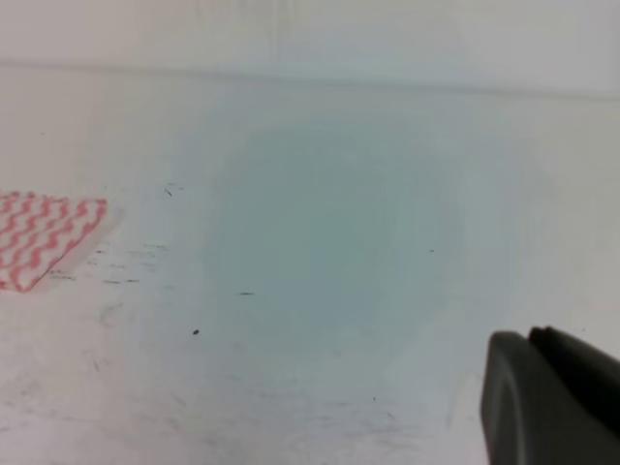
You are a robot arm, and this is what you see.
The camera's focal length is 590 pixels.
The image puts the point at (x=561, y=69) at a depth of 69 centimeters.
The z-distance from the camera to the point at (x=505, y=162) is 55 centimeters.
Of the two, the point at (x=578, y=126) and the point at (x=220, y=418), the farther is the point at (x=578, y=126).
The camera depth at the point at (x=141, y=302) is 36 centimeters.
In camera coordinates, the point at (x=373, y=312) has a depth of 36 centimeters.
